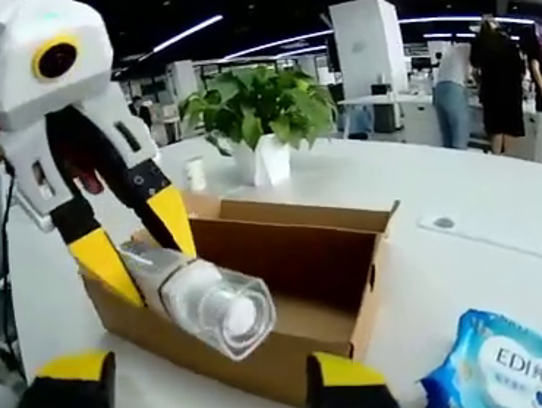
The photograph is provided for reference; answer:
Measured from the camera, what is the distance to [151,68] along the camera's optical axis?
5.29 metres

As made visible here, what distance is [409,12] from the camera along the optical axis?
5067 mm

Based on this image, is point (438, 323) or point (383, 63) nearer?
point (438, 323)

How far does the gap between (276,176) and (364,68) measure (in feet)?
17.52

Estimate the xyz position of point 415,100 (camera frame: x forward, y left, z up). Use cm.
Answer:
(282.0, -152.3, 104.1)

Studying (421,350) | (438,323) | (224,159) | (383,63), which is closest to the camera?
(421,350)

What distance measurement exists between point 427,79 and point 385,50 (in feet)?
2.89

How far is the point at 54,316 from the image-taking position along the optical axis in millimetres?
342

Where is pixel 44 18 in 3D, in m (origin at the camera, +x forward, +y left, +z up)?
(0.101, 0.105, 0.095)

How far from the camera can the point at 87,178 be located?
0.603ft

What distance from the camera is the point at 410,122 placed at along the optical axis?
2.94 meters

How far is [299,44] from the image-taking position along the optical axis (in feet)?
19.01

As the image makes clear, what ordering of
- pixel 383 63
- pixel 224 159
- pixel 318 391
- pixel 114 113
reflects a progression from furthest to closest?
pixel 383 63 → pixel 224 159 → pixel 114 113 → pixel 318 391

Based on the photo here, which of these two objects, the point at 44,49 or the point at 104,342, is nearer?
the point at 44,49

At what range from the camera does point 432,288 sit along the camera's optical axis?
0.33 meters

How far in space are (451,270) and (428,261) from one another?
0.04m

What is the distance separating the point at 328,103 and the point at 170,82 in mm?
5474

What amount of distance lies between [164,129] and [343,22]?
394.2cm

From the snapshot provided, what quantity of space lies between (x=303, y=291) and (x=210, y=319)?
26.9 centimetres

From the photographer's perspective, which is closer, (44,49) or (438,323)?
(44,49)

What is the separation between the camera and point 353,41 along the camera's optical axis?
511.5 centimetres

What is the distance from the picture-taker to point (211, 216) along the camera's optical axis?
0.52 metres

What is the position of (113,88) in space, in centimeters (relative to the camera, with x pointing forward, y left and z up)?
(17.0, 9.8, 7.6)
